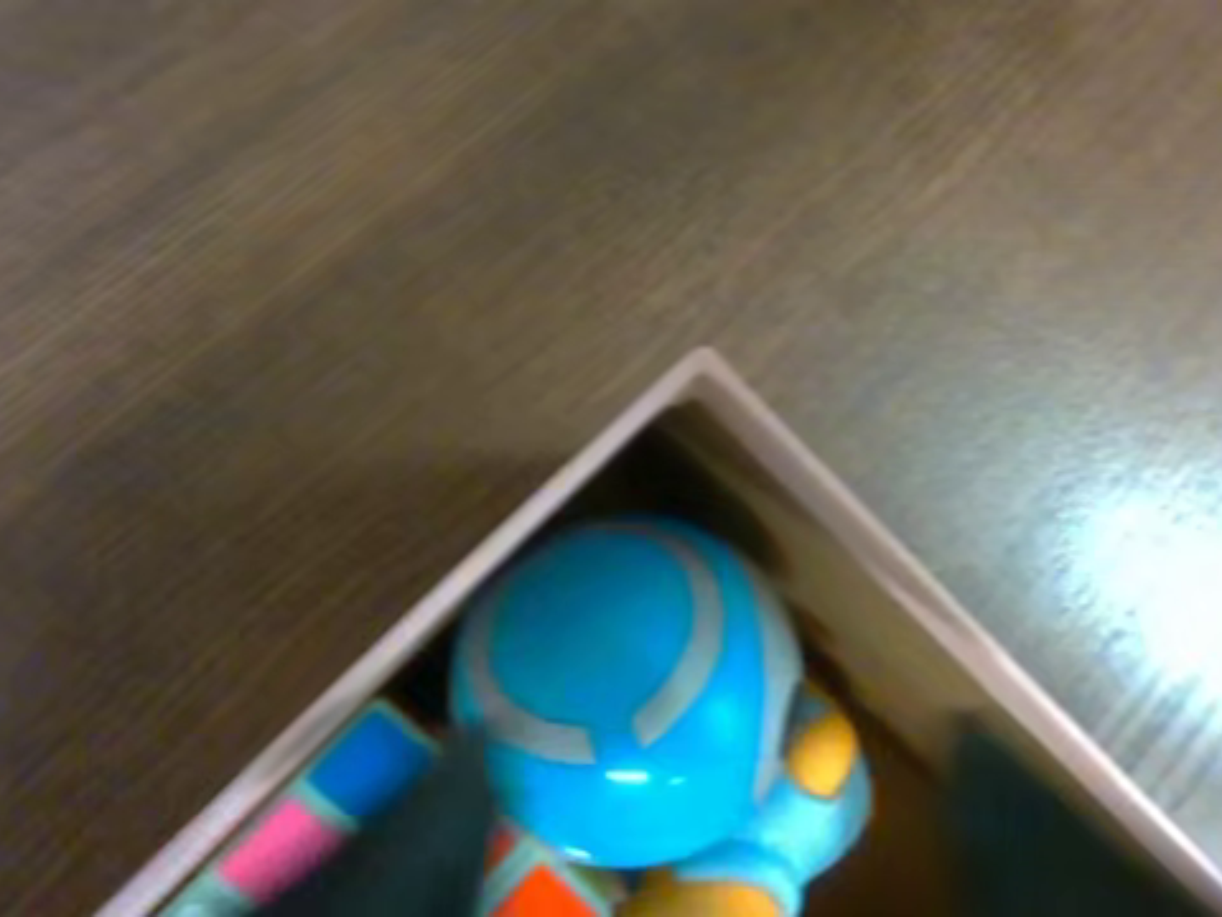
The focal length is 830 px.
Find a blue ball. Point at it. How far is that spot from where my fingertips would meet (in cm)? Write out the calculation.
Where the fingertips would meet: at (720, 753), depth ≈ 9.5 cm
Blue ball: at (630, 658), depth ≈ 14.1 cm
Ahead = object depth - fingertip depth = 14.1 - 9.5 = 4.6 cm
Right of the fingertips ≈ -1.6 cm
Down from the fingertips ≈ 0.0 cm
Total distance = √(ahead² + right² + down²) = √(4.6² + (-1.6)² + 0.0²) = 4.9 cm
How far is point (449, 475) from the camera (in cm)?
20.3
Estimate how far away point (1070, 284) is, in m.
0.259
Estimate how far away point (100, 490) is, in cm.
18.4
